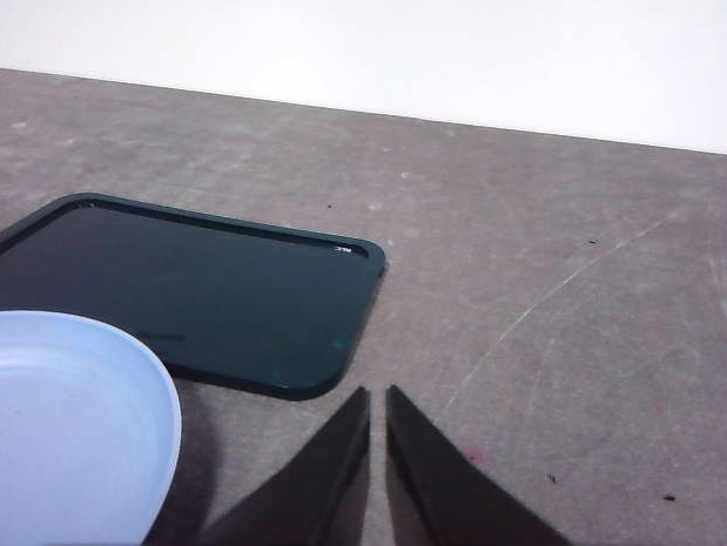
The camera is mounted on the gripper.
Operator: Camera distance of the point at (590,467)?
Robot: Approx. 25.1 cm.
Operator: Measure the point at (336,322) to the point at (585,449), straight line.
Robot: Approx. 15.2 cm.
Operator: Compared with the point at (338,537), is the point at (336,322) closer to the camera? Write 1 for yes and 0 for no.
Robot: 0
